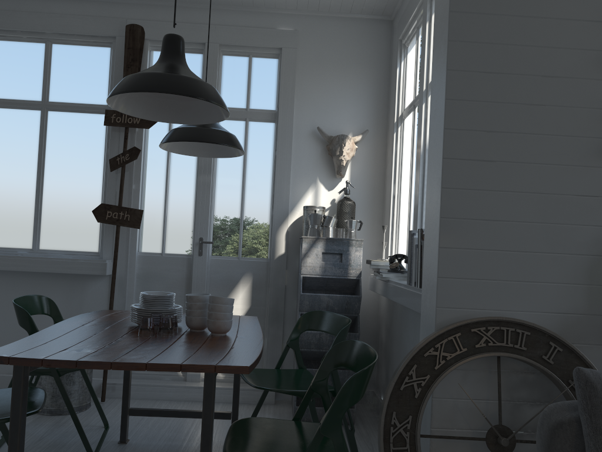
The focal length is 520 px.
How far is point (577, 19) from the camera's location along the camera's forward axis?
8.65ft

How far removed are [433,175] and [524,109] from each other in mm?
543

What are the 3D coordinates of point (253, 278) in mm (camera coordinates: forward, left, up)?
(4932, 453, -403)

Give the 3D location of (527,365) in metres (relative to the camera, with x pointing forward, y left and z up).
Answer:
(2.59, -1.12, -0.65)

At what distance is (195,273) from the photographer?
4.85m

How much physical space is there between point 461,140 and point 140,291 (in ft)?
11.1

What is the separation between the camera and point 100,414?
3922 mm

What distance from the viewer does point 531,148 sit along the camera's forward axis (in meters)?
2.61

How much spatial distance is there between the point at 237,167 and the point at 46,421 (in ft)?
8.72

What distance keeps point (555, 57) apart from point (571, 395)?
166cm

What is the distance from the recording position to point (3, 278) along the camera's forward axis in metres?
4.80

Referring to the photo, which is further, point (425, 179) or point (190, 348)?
point (425, 179)

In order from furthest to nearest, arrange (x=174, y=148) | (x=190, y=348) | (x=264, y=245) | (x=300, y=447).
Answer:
1. (x=264, y=245)
2. (x=174, y=148)
3. (x=190, y=348)
4. (x=300, y=447)

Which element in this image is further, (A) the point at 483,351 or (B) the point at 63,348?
(A) the point at 483,351

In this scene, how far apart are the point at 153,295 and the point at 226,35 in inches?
116

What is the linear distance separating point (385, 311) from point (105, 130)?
10.2 ft

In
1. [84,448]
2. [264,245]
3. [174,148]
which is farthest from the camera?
[264,245]

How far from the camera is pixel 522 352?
2500 mm

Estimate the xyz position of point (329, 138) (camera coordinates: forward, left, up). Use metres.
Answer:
(4.84, -0.26, 0.90)

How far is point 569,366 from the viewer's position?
2.49 m

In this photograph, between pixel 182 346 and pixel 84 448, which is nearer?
pixel 182 346

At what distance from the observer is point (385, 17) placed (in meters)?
4.97

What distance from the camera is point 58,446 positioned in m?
3.53
